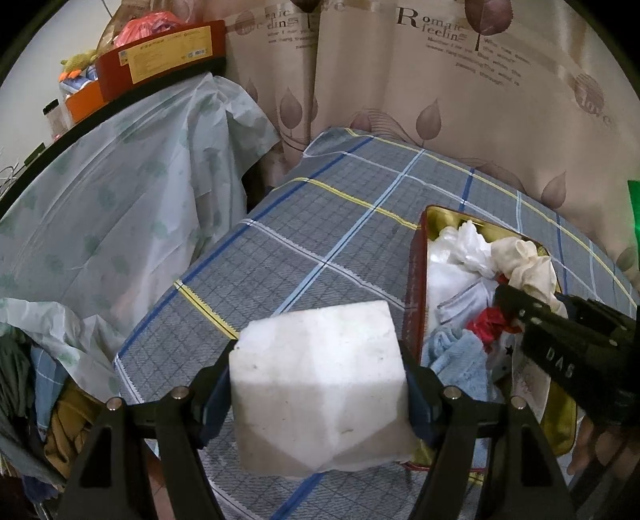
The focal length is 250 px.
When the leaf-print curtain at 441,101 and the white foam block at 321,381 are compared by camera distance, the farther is the leaf-print curtain.
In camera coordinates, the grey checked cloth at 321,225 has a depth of 0.278 meters.
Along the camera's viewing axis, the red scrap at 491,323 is 0.155 meters out.
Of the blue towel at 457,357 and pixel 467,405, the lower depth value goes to pixel 467,405.
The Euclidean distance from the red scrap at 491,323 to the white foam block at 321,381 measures 0.152 meters.
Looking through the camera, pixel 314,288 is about 0.226 meters away.
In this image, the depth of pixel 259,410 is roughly 0.082 meters.
